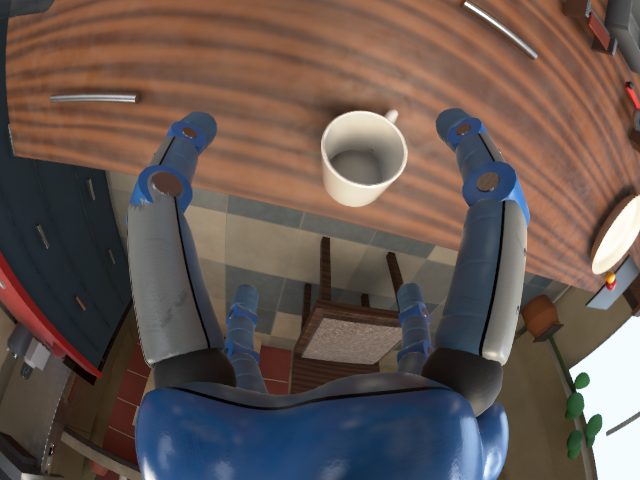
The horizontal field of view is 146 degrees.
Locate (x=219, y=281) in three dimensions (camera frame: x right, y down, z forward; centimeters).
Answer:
(-72.9, 30.1, 170.7)

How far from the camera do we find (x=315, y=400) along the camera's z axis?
1.18 inches

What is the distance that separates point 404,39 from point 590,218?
0.607 m

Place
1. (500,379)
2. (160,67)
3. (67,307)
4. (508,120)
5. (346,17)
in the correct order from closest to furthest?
(500,379)
(346,17)
(160,67)
(508,120)
(67,307)

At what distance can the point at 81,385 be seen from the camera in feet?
3.664

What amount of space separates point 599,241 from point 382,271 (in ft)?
4.292

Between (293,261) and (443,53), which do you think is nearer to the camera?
(443,53)

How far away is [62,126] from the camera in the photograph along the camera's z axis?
250 millimetres

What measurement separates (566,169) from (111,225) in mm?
2162

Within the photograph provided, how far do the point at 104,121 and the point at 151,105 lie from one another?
0.107 meters

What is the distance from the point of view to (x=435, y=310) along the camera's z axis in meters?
1.914

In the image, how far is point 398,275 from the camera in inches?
52.96

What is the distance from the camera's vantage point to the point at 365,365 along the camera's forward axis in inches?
52.87

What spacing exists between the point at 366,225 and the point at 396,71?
9.14 inches

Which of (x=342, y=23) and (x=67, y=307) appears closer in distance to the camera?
(x=342, y=23)

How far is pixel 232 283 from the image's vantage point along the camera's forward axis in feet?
5.627

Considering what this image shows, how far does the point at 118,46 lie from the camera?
194 millimetres

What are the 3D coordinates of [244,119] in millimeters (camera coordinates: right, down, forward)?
(-97, -154, 287)

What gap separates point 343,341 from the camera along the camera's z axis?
1.159 metres

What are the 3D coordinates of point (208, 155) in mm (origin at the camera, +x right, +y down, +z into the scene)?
(-157, -119, 317)

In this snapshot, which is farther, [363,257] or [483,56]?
[363,257]

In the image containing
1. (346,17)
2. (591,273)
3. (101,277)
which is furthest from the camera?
(101,277)

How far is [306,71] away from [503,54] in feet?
0.879
